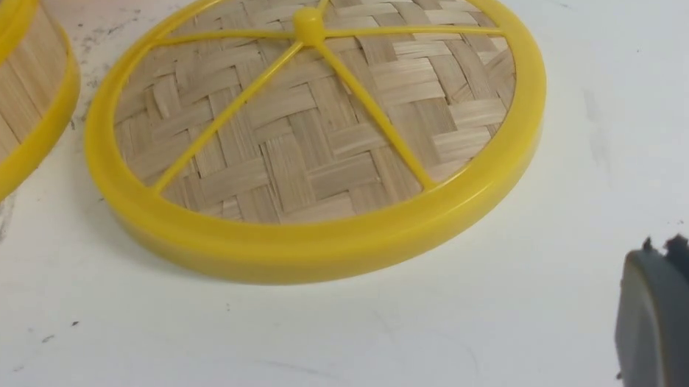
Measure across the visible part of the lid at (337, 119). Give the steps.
Actual size: about 20.8 cm
Opposite edges: (89, 158), (544, 88)
Size in pixels = sqrt((544 - 89)^2 + (158 - 88)^2) = 460 px
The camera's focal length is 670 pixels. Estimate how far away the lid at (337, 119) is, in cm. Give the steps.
Depth = focal length * actual size / size in pixels = 670 * 20.8 / 460 = 30.3 cm
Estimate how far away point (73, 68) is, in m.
0.358
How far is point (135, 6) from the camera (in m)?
0.422
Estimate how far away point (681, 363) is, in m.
0.085
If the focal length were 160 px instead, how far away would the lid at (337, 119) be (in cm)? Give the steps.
Depth = focal length * actual size / size in pixels = 160 * 20.8 / 460 = 7.2 cm
